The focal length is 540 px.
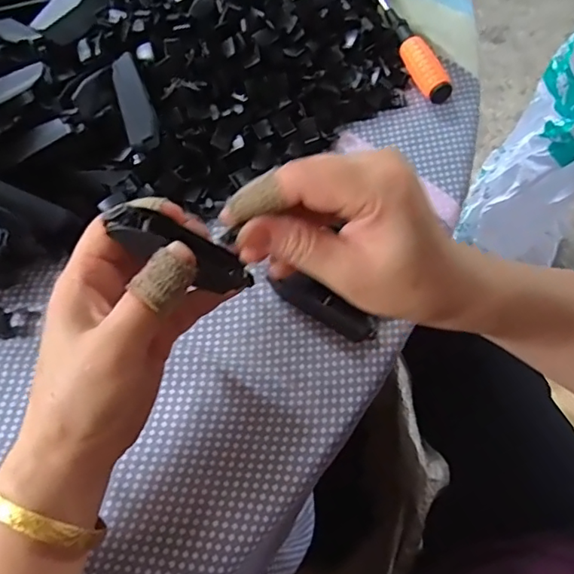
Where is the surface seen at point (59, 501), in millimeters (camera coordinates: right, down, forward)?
(-96, 90, 231)

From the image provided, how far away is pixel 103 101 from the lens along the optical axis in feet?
1.167

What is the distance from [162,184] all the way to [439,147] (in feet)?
0.656

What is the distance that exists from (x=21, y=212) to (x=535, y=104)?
37.03 inches

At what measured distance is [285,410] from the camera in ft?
1.025

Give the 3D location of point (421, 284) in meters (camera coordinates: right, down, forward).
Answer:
(0.058, -0.001, 0.233)

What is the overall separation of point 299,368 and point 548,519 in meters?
0.377

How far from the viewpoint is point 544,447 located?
573 mm

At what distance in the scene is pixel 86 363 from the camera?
22.4 centimetres

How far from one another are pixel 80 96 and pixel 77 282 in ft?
0.526

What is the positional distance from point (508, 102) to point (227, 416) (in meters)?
1.439

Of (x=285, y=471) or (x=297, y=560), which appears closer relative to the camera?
(x=285, y=471)

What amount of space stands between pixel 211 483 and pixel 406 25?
0.366 m

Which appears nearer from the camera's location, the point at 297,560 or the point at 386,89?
the point at 386,89

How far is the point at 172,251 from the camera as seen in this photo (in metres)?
0.237

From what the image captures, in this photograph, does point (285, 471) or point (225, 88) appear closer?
point (285, 471)

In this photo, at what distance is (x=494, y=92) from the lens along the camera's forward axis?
147.6cm

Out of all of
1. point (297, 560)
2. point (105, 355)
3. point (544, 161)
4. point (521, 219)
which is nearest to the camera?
point (105, 355)

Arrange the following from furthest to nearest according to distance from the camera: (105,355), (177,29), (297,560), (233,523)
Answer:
(297,560), (177,29), (233,523), (105,355)

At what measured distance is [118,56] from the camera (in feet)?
1.164

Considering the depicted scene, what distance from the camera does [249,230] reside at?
228mm

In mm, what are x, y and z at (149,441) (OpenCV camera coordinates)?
(-78, 87, 308)

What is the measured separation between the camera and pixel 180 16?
0.368 meters
